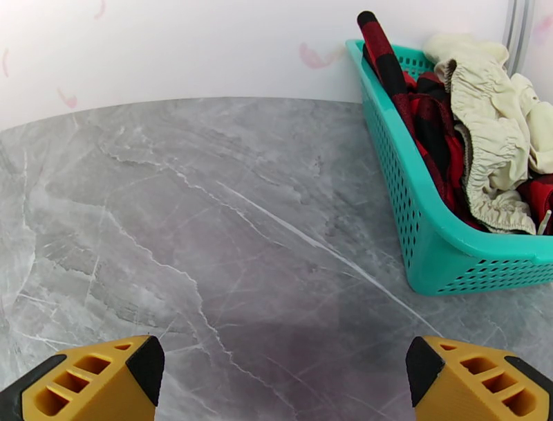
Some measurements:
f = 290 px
Input: If you measured straight from the cream garment at (494, 132) to the red-and-black check shirt at (432, 125) with a ruler, what would you get?
Output: 0.050 meters
Input: Which one's nearer, the red-and-black check shirt at (432, 125) or the cream garment at (494, 132)?
Output: The cream garment
Input: What depth does the camera see the surface at (415, 139) at?
Output: 0.189 meters
Input: Please give distance of the surface at (223, 312) from the surface at (368, 268).
Output: 0.114 meters
Input: Tell me the distance between the camera and the surface at (223, 312).
Output: 0.190 meters
Input: Which is farther out, the surface at (263, 23) or the surface at (368, 268)?
Output: The surface at (263, 23)
Input: Depth check: is the surface at (451, 326) in front of the surface at (249, 118) from the camera's point of view? (Y/N)
Output: Y
